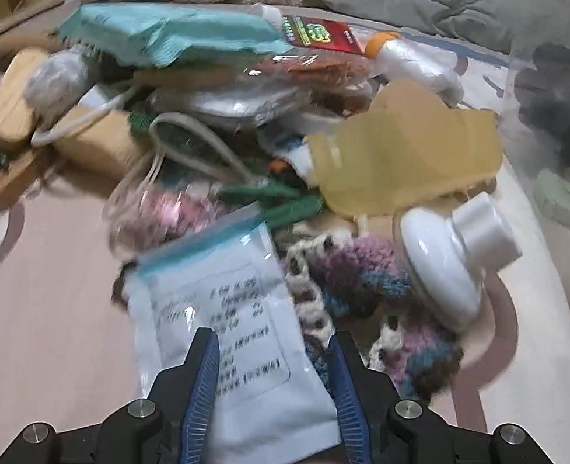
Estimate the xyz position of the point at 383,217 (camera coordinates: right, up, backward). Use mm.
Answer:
(46, 7, -164)

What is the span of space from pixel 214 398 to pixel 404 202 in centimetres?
11.7

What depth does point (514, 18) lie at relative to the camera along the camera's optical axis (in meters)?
0.459

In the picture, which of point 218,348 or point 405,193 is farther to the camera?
point 405,193

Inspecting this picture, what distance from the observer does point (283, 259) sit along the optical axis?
13.7cm

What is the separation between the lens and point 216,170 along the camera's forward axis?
16.8 cm

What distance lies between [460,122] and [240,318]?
5.88 inches

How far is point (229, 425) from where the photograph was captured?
0.097 metres

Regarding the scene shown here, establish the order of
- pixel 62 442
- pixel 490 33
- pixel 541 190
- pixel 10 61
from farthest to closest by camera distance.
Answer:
1. pixel 490 33
2. pixel 10 61
3. pixel 541 190
4. pixel 62 442

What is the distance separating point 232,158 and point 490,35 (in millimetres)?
598

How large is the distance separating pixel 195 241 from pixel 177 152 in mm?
56

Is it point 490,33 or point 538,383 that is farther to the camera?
point 490,33

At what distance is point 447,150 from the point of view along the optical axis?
0.166m

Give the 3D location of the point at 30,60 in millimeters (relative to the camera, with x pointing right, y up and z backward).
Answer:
(-196, 138, -206)

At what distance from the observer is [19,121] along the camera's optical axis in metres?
0.194

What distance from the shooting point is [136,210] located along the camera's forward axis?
0.518 ft

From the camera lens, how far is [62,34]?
0.199m

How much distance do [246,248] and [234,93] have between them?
0.271ft

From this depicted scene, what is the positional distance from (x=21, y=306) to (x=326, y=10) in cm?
62.8

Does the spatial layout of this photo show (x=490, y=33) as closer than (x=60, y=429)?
No

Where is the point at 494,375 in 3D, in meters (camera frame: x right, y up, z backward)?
(0.081, -0.054, -0.114)

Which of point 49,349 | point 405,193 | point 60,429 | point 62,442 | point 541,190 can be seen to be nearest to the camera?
point 62,442

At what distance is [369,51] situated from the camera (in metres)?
0.281
